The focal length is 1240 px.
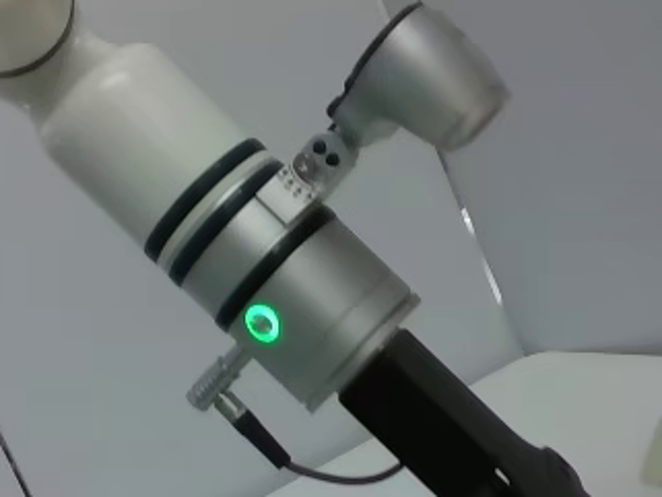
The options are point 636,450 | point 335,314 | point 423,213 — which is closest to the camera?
point 335,314

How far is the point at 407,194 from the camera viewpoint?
0.987 m

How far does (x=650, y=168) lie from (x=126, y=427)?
0.404 m

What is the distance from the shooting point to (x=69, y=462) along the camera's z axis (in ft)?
2.874

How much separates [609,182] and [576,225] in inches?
2.20

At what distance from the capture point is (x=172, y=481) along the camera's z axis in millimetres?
904

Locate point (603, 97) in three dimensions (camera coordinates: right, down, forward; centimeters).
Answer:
(17.6, -9.7, 82.6)

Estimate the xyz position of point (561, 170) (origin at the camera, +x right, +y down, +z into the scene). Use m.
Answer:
(0.162, -0.054, 0.888)

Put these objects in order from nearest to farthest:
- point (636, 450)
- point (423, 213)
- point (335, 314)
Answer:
point (335, 314) → point (636, 450) → point (423, 213)

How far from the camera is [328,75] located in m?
0.961

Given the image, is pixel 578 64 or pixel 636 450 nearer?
pixel 636 450

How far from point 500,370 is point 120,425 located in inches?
12.27

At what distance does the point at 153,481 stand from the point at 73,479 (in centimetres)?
5.9

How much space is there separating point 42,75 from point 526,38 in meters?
0.501

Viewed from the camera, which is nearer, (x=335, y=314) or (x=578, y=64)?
(x=335, y=314)

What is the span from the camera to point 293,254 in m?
0.411

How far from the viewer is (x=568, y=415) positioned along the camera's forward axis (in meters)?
0.826

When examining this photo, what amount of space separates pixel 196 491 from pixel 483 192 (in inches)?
12.47

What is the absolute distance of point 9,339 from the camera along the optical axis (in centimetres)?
86.2

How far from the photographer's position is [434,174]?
3.265 feet

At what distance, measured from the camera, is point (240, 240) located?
412 millimetres

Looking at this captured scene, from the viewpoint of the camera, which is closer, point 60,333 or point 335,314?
point 335,314

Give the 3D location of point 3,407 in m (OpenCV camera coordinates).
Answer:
(-0.228, 0.110, 0.860)
